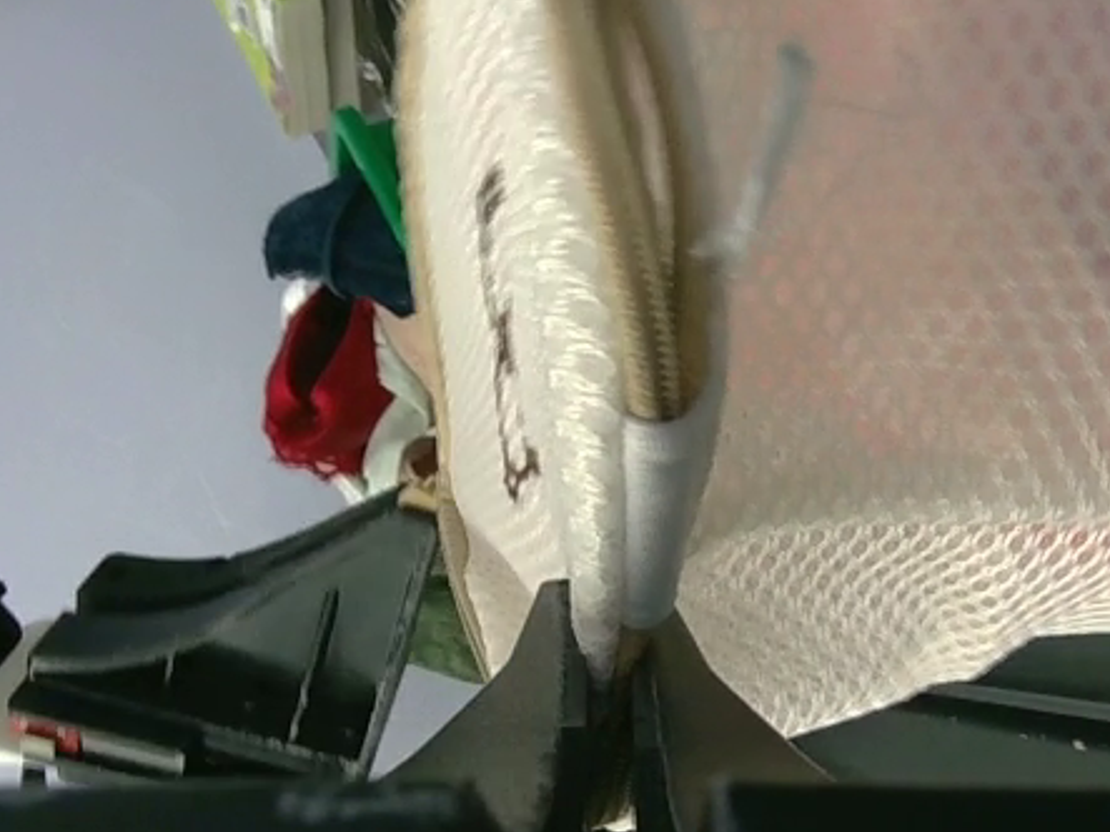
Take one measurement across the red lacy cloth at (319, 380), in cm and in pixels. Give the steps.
True size ≈ 7.0 cm
Edge pixels: (275, 365), (388, 405)
Size in pixels = sqrt((388 - 275)^2 + (405 - 365)^2) = 120 px
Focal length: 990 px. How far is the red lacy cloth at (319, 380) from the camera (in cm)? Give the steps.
Depth = focal length * true size / size in pixels = 990 * 7.0 / 120 = 57.8 cm
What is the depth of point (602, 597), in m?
0.110
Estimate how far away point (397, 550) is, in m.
0.271
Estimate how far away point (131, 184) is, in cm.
80.3
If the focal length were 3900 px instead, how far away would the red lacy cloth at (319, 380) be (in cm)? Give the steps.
Depth = focal length * true size / size in pixels = 3900 * 7.0 / 120 = 227.5 cm
